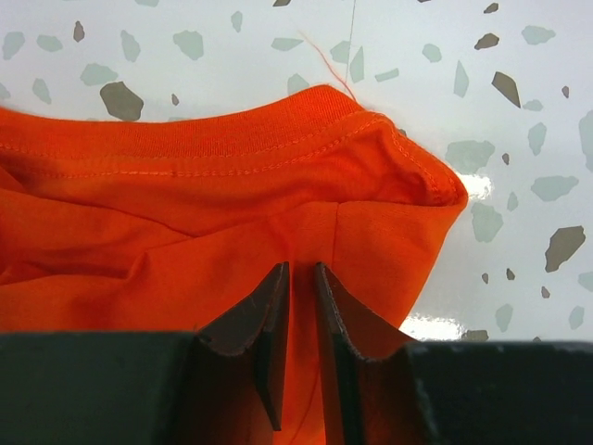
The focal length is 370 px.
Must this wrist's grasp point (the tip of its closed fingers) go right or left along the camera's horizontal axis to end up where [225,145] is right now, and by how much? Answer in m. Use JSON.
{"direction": "left", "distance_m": 0.034}

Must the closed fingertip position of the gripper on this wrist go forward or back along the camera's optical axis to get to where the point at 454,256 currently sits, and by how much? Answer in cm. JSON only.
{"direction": "forward", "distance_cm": 2.4}

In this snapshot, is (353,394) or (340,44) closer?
(353,394)

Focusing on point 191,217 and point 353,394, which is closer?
point 353,394

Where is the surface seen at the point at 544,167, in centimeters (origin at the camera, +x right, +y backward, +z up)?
(11.1, -16.6, 2.8)

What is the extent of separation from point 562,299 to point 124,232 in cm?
20.9

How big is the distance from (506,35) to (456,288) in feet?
0.38

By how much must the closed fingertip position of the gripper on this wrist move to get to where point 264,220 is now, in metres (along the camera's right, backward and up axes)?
(-0.017, -0.017, 0.022)

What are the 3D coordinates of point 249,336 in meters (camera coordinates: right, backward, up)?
(-0.011, -0.075, -0.022)

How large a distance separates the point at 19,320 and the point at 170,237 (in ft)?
0.22

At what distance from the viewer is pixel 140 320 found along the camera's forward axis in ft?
0.54

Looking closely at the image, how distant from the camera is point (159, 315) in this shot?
167mm

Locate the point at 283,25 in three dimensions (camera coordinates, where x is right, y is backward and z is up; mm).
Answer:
(-9, -161, 90)

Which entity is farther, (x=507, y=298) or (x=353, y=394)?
(x=507, y=298)

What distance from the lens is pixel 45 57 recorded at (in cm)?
16.6

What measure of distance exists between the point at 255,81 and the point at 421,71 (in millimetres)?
75

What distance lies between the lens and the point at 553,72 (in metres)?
0.16

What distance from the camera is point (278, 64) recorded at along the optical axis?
0.16m

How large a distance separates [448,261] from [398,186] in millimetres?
46

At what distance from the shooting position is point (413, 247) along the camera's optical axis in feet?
0.48

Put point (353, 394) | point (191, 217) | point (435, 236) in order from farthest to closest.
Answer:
point (191, 217) → point (435, 236) → point (353, 394)

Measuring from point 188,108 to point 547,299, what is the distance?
0.19 metres

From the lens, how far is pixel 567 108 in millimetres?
162

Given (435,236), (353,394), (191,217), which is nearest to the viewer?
(353,394)

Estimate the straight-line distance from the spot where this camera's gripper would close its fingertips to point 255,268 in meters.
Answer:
0.03

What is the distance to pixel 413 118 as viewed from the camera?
165mm

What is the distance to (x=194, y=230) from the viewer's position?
0.554ft
